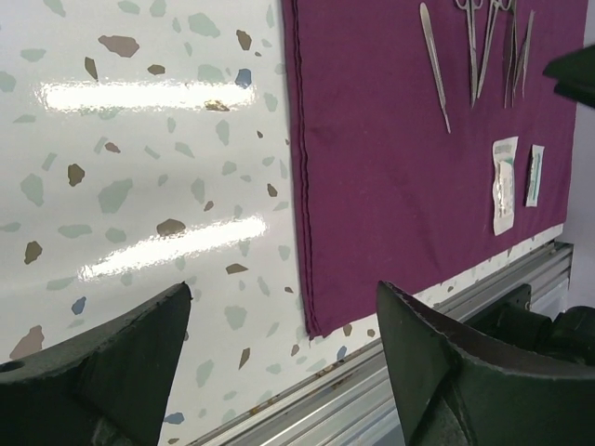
Input: What's the camera's distance to pixel (296, 341)? I need it in m.
Output: 0.323
Input: What is the depth value of pixel (96, 29)? I need it in m.
Output: 0.200
Input: Tell me how far into the scene pixel (436, 288) sits, measured from the camera. I need it in m.
Output: 0.446
Input: What distance is pixel (372, 386) from the camera at? I need it in m.
Output: 0.399
Input: Am I right that pixel (173, 213) is closer to the camera than pixel (90, 70), or not? (Y/N)
Output: N
Input: Give the depth of pixel (269, 282) relative to the camera. I need it in m.
Output: 0.296
Input: How far apart are pixel (436, 288) and pixel (96, 29) in real space, point to point? I need it in m.
Output: 0.417
